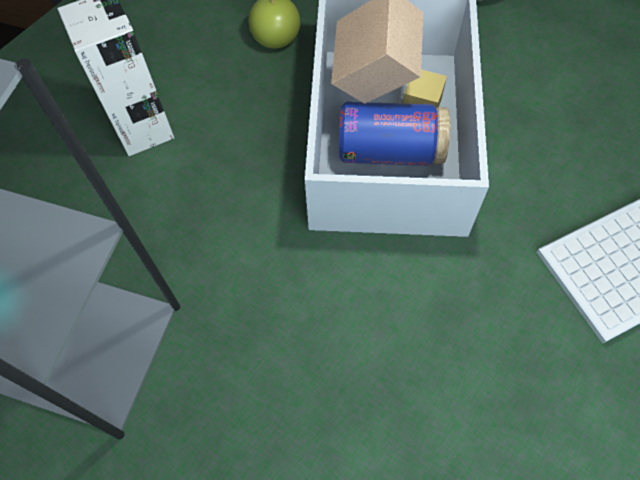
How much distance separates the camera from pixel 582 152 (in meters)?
0.853

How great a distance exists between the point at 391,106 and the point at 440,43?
0.177 m

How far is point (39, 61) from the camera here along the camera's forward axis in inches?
37.12

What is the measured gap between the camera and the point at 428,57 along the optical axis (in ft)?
3.042

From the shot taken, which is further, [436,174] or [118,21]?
[436,174]

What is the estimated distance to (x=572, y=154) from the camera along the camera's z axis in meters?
0.852

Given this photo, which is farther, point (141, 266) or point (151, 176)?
point (151, 176)

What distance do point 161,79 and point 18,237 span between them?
42.2 centimetres

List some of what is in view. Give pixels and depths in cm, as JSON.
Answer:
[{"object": "jar", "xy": [393, 133], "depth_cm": 78.3}]

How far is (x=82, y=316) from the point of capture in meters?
0.759

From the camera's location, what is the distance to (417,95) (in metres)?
0.839

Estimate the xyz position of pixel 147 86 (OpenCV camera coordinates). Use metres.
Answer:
(-0.209, -0.186, 0.774)

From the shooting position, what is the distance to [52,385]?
2.371ft

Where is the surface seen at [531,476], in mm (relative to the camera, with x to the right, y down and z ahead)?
(223, 250, 674)

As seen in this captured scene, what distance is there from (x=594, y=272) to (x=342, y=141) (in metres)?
0.340

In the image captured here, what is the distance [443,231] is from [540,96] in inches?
10.51

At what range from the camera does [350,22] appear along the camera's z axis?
30.45 inches
